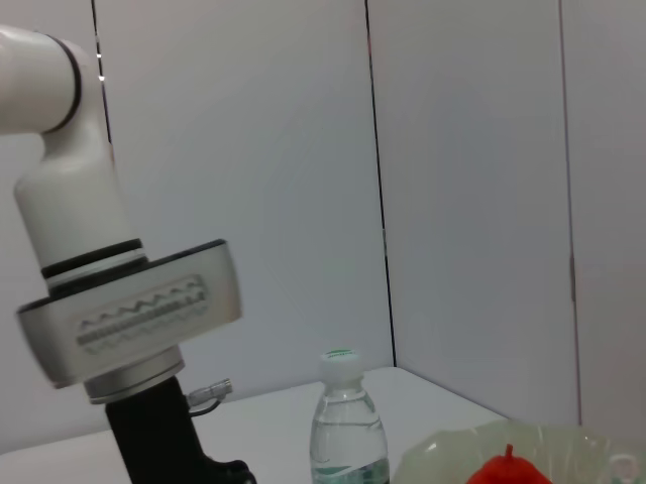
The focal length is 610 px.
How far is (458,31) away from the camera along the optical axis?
764mm

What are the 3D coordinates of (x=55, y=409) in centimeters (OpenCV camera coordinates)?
(-37.1, 22.5, 83.5)

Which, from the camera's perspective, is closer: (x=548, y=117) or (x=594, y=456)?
(x=594, y=456)

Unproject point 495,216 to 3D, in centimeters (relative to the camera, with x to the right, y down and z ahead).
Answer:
(19.9, -3.3, 73.9)

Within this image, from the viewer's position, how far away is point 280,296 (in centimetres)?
94.2

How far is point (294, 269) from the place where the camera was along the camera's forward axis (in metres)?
0.948

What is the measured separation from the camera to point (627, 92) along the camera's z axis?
1.811 feet

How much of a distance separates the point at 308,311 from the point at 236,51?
15.93 inches

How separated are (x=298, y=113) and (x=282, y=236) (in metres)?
0.190

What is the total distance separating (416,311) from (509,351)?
0.211 meters

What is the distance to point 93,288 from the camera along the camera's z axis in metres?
0.353

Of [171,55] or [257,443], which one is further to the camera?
[171,55]

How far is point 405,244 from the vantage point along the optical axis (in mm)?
944

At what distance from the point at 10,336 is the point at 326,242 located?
18.05 inches

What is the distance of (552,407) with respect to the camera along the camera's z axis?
2.260 feet

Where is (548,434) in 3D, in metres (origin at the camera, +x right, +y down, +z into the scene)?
(0.210, 0.183, 0.592)

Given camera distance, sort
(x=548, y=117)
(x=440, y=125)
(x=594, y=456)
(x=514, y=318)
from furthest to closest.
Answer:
(x=440, y=125) > (x=514, y=318) > (x=548, y=117) > (x=594, y=456)

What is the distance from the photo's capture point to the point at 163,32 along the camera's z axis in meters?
0.857

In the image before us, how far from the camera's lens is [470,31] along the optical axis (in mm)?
741

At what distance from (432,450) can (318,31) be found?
64.1 cm

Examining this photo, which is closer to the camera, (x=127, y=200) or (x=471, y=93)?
(x=471, y=93)

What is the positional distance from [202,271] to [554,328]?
44.1 centimetres

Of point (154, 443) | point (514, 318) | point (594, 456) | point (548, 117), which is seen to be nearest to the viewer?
point (154, 443)
